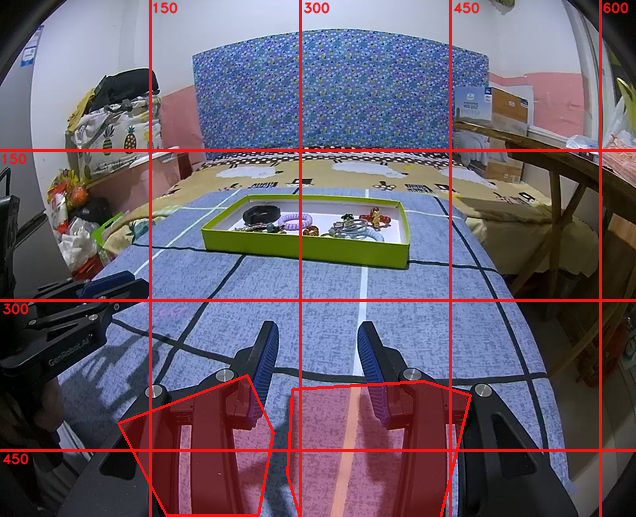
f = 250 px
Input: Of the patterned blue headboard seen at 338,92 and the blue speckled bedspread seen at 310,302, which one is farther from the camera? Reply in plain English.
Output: Farther: the patterned blue headboard
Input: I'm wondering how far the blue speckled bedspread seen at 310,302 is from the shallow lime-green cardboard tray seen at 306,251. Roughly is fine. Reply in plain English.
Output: Roughly 8 centimetres in a straight line.
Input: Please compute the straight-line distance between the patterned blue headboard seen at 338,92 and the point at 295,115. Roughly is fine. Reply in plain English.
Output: approx 31 centimetres
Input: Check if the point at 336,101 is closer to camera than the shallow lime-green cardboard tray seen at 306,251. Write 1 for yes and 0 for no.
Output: 0
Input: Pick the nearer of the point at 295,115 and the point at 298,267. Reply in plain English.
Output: The point at 298,267, it seems.
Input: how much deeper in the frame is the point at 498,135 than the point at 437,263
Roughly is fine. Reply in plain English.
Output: It's 7 centimetres farther away.
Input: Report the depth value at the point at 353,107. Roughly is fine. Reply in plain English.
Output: It's roughly 124 centimetres from the lens.
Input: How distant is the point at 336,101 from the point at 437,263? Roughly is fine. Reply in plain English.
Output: Just about 138 centimetres.
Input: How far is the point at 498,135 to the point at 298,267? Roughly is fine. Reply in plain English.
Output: approx 49 centimetres
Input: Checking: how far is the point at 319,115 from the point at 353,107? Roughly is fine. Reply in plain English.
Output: I'd say 21 centimetres.
